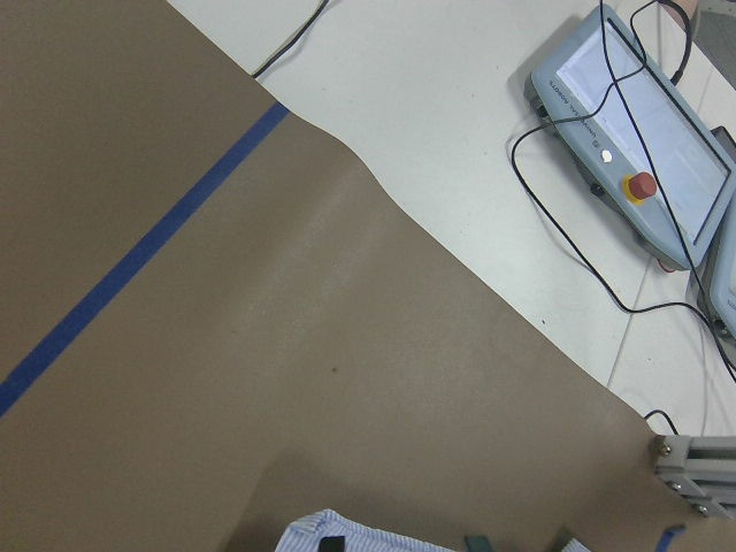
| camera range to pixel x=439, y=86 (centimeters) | 55.3 |
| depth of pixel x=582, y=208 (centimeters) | 60.6 |
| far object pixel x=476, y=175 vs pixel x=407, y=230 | pixel x=476, y=175 |
